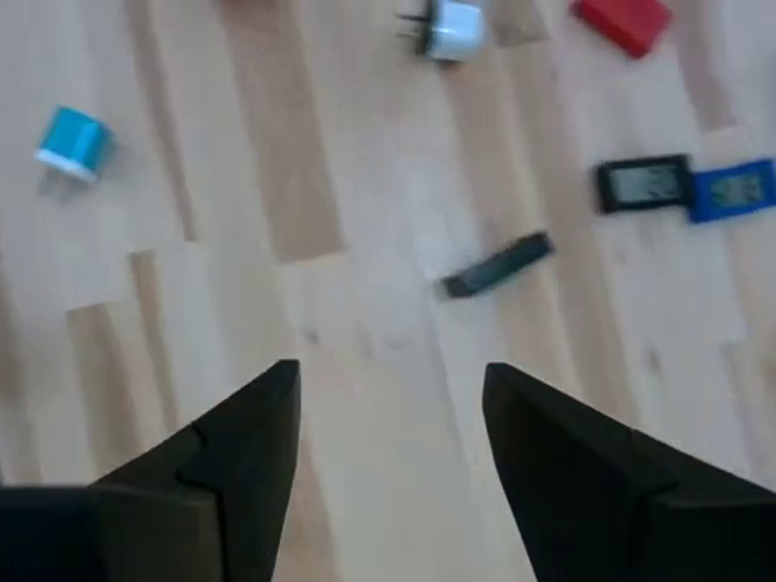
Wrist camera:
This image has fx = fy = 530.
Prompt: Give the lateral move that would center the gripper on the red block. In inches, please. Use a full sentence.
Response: Measured sideways from the fingers, the position of the red block is 7.0 inches to the right.

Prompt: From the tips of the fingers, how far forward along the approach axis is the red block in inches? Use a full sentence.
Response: Only counting the approach direction, the red block is forward of the fingertip plane by 11.8 inches.

